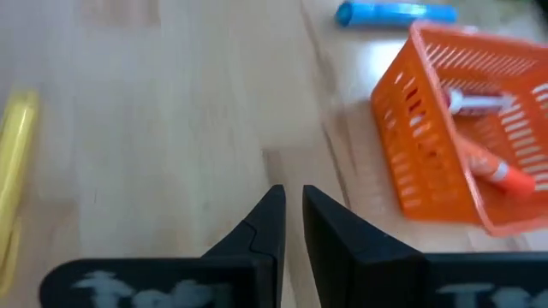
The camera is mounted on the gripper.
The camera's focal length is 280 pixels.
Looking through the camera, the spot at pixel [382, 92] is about 180 mm away.
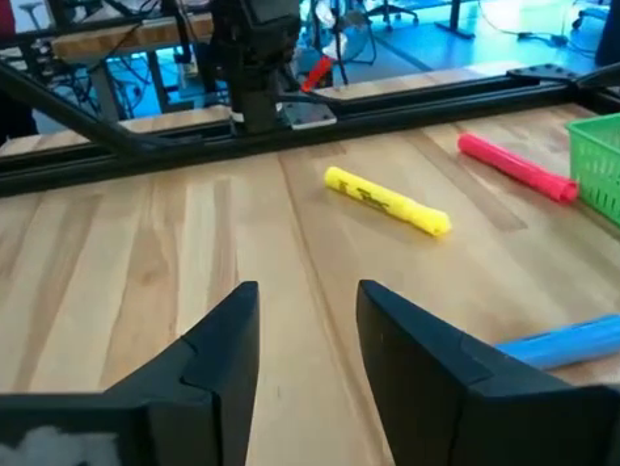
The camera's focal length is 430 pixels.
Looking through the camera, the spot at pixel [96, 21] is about 1329 mm away.
